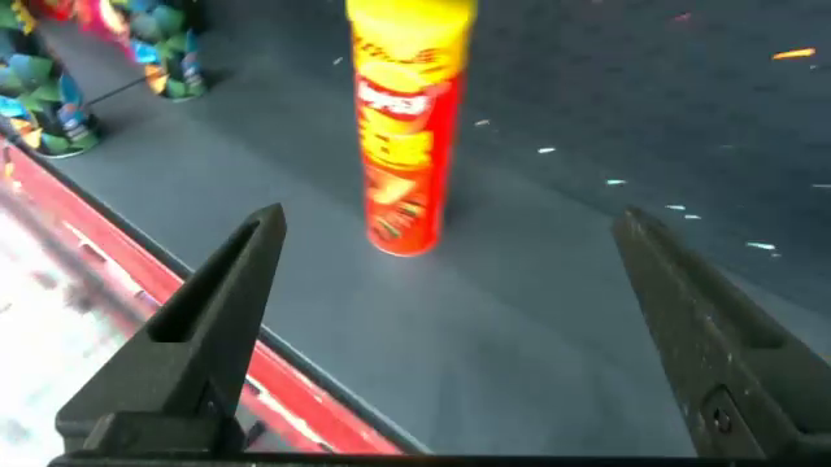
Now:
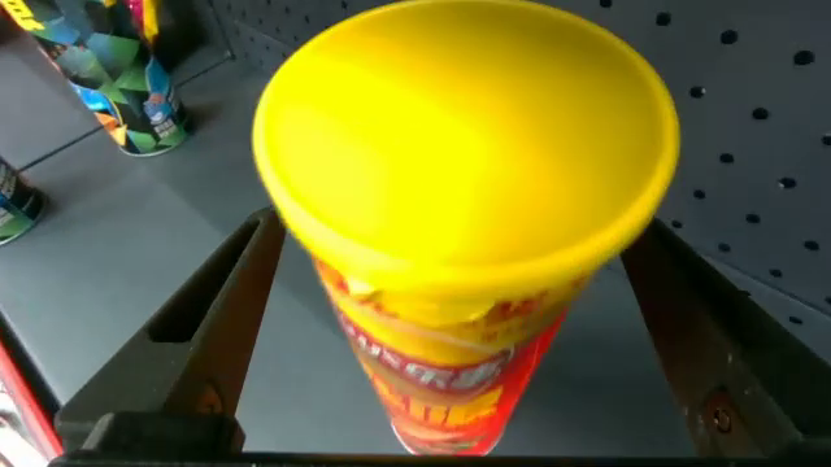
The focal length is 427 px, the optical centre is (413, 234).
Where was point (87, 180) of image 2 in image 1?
[134, 116]
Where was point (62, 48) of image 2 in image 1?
[137, 15]
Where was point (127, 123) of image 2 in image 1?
[170, 73]
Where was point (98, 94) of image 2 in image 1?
[153, 49]
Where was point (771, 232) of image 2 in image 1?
[572, 117]
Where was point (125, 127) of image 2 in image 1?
[167, 76]
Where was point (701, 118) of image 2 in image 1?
[531, 54]
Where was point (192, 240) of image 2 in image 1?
[224, 150]
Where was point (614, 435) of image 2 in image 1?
[499, 238]
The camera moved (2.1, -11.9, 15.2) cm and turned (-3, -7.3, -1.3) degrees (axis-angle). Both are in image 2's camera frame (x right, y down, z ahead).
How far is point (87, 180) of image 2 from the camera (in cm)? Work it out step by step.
In image 1: (134, 116)
Lens distortion: small
Corrected for the turn = (134, 116) rotated by (3, 7.3, 1.3) degrees = (205, 95)
Parallax in x = 205 − 87 = 118 px
Pixels from centre = 205 − 413 = -208 px
Depth = (focal length × move right − pixels from centre × move ahead) / parallax = (427 × 2.1 − (-208) × 15.2) / 118 = (896.7 − (-3161.6)) / 118 = 4058.3 / 118 = 34.4 cm
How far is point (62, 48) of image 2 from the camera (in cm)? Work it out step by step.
In image 1: (137, 15)
Lens distortion: small
Corrected for the turn = (137, 15) rotated by (3, 7.3, 1.3) degrees = (207, -3)
Parallax in x = 207 − 62 = 145 px
Pixels from centre = 207 − 413 = -206 px
Depth = (focal length × move right − pixels from centre × move ahead) / parallax = (427 × 2.1 − (-206) × 15.2) / 145 = (896.7 − (-3131.2)) / 145 = 4027.9 / 145 = 27.8 cm
